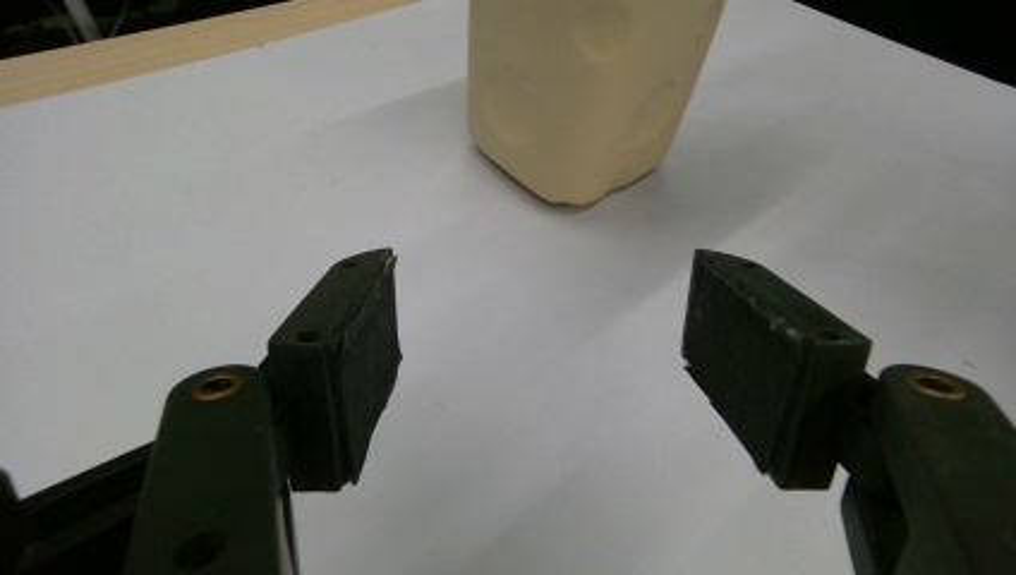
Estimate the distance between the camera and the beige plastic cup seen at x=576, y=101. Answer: 7.6 inches
